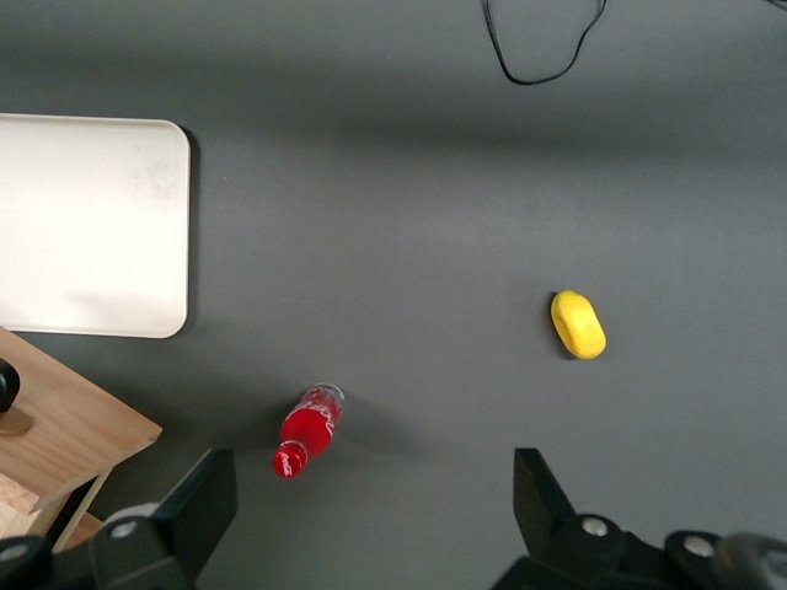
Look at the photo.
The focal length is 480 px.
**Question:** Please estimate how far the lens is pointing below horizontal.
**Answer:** approx. 86 degrees

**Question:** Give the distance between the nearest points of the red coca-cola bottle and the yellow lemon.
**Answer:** approx. 27 centimeters

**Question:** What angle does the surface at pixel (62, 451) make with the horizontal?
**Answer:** approx. 88 degrees

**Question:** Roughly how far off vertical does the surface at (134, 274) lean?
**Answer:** approx. 90 degrees

